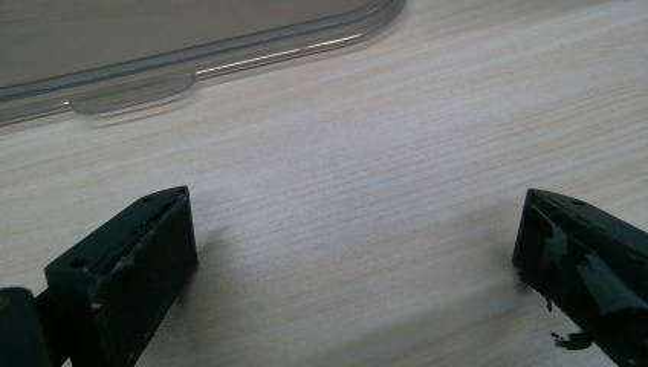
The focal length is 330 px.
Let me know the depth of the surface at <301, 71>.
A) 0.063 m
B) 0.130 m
B
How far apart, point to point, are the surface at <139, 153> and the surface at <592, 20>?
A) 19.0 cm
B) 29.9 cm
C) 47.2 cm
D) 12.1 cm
A
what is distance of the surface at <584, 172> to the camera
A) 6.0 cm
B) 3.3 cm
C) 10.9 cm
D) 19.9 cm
C
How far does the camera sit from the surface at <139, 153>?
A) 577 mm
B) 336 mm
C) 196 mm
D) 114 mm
D
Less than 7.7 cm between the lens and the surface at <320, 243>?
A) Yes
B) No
B
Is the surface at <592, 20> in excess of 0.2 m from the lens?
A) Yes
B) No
B
